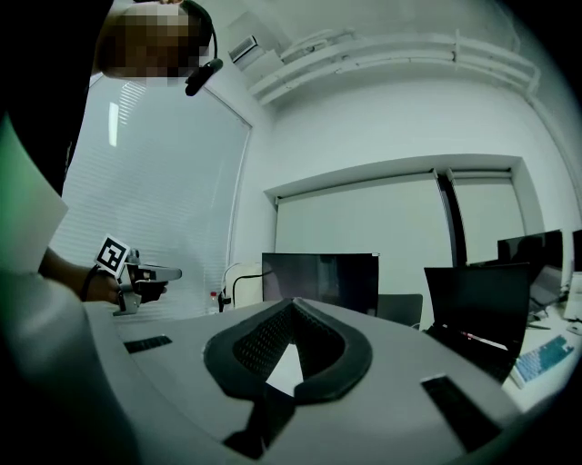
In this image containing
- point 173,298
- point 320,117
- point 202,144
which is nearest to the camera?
point 173,298

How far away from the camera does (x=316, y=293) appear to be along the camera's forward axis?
23.80 inches

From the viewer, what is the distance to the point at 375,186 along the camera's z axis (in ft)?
2.816

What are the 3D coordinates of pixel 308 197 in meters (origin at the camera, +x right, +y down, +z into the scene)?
(0.137, -0.278, 1.120)

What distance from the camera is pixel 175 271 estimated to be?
0.812 ft

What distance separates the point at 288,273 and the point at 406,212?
2.711 ft

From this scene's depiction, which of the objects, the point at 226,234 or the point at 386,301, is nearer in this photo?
the point at 386,301

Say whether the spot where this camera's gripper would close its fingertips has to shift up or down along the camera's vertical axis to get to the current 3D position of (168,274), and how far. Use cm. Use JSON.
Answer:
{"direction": "down", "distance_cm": 4.4}

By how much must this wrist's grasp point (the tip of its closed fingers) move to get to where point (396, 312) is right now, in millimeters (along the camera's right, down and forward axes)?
(511, 344, 401)

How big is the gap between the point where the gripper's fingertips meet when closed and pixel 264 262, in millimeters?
723

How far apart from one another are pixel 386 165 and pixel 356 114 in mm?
553

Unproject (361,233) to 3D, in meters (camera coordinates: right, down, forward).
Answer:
(0.459, 0.020, 0.855)

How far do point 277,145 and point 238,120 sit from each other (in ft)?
1.467

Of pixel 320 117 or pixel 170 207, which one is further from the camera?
pixel 320 117

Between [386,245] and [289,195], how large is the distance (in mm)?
885

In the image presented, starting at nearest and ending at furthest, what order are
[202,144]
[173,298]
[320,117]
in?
[173,298]
[202,144]
[320,117]

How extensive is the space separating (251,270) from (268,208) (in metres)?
0.642

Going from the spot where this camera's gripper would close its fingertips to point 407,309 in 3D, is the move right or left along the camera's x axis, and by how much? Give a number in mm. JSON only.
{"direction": "right", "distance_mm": 556}

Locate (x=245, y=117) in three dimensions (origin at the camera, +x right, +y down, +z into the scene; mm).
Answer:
(-429, -1050, 1021)

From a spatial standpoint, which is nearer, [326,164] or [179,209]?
[179,209]

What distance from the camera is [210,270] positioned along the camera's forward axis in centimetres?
76.0

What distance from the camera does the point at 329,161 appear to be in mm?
912

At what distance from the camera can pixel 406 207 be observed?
28.60 inches

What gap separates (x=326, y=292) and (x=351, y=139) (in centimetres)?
103.4

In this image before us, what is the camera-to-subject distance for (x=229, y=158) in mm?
927

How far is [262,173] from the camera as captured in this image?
1197 mm

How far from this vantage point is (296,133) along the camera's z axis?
1.159 m
